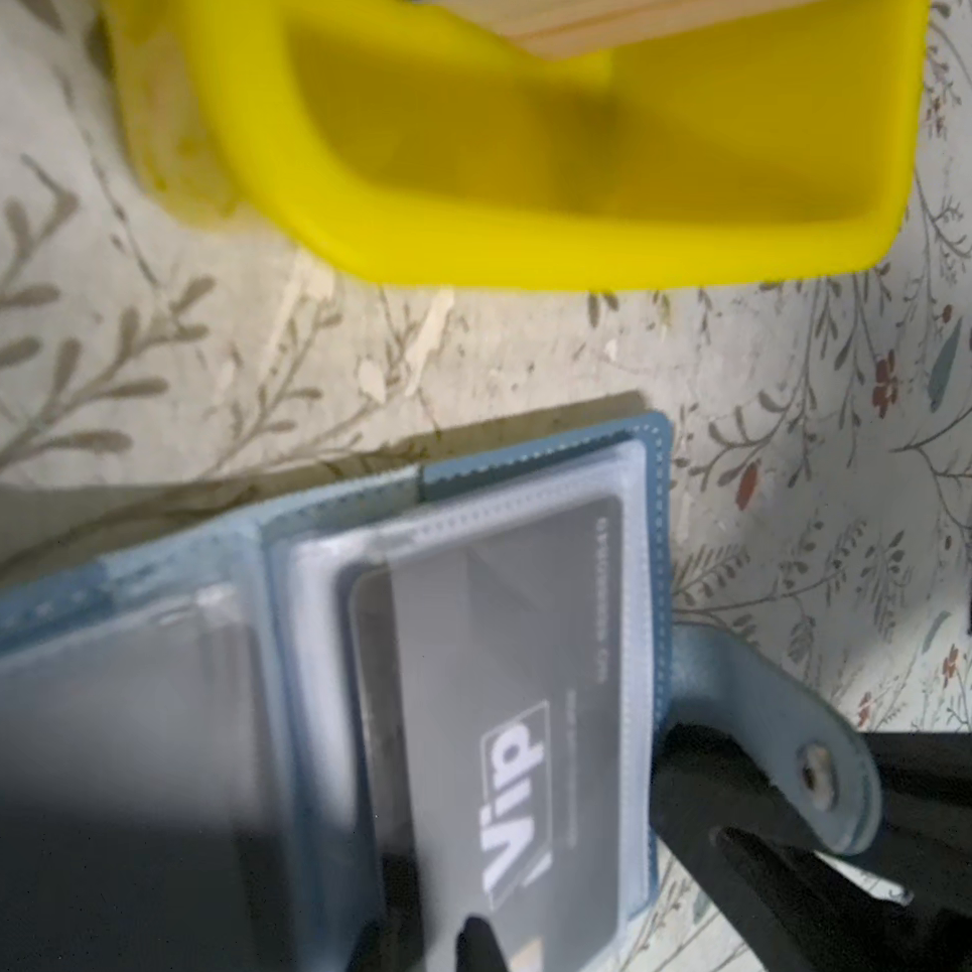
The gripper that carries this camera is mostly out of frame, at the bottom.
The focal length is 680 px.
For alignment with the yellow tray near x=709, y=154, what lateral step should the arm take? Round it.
Roughly 4 cm to the right for the yellow tray near x=709, y=154.

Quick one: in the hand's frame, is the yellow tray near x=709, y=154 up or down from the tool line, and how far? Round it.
In the end effector's frame, the vertical correction needed to align with the yellow tray near x=709, y=154 is 9 cm up.

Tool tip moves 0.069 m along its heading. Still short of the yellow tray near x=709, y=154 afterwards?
No.

